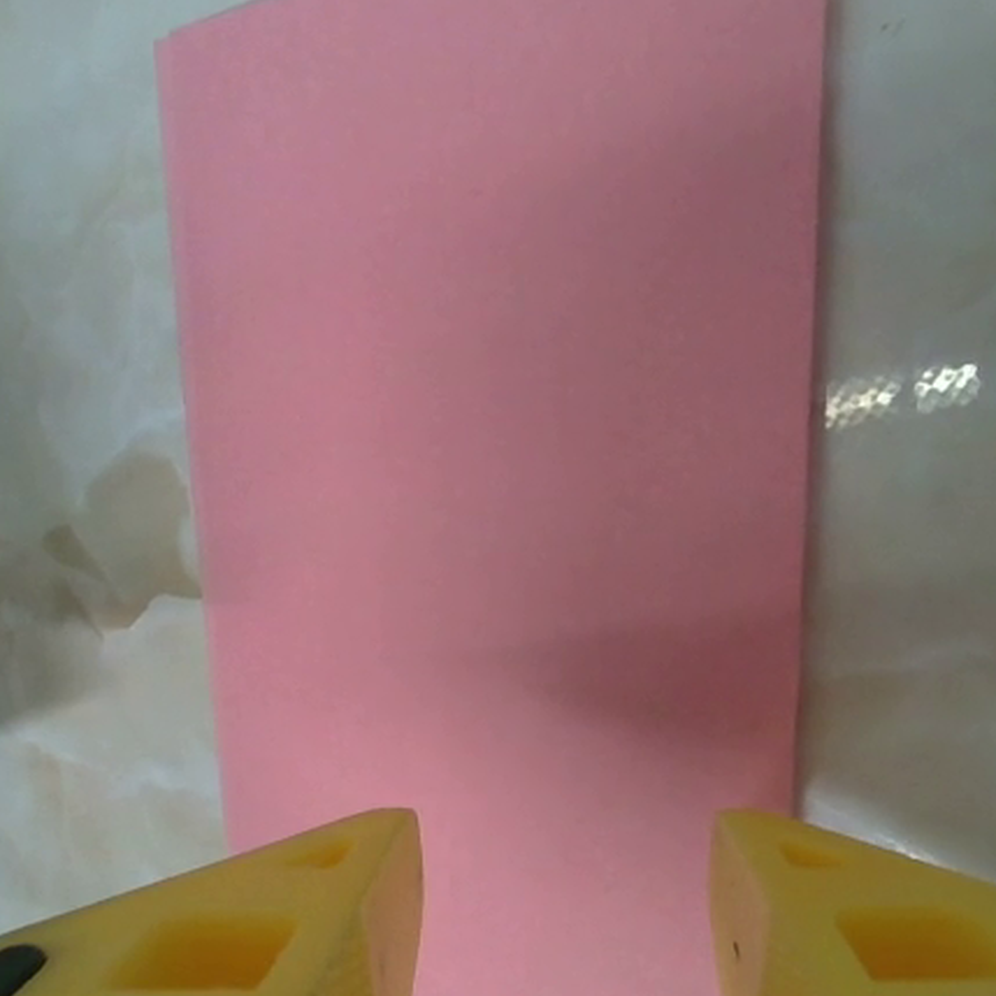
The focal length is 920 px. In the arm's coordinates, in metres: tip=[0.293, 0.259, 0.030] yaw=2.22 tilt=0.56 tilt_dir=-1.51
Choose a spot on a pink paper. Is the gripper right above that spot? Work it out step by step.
Pink paper: pixel (493, 182)
Going straight down, the gripper lands at: (651, 767)
Offset right in the image ≈ -0.020 m
Offset up in the image ≈ 0.072 m
Image right, in the arm's axes = (cos(yaw), sin(yaw)) = (cos(2.22), sin(2.22)) = (-0.605, 0.797)
Image up, in the arm's axes = (-sin(yaw), cos(yaw)) = (-0.797, -0.605)
Move = offset right × image right + offset up × image up = -0.020 × (-0.605, 0.797) + 0.072 × (-0.797, -0.605) = (-0.045, -0.059) m
New position = tip + move = (0.293, 0.259) + (-0.045, -0.059) = (0.248, 0.200) m
Distance to move = √((-0.045)² + (-0.059)²) = 0.074 m
Lined up (within 0.02 m)? 0.074 ≥ 0.02, so no
